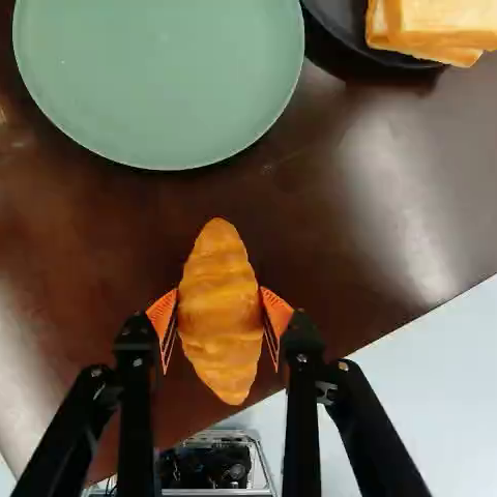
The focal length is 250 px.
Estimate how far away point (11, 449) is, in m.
0.22
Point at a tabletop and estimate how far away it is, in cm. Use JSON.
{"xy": [59, 229], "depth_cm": 22.4}
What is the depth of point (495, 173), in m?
0.26
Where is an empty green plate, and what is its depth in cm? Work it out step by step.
Position in the image: (158, 83)
Endpoints: (26, 85), (295, 85)
Span in the image = 295 - 26 = 269 px
Real span ≈ 23.2 cm
Distance = focal length * real span / span in the image = 250 * 23.2 / 269 = 21.6 cm
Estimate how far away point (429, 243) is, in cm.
25.6
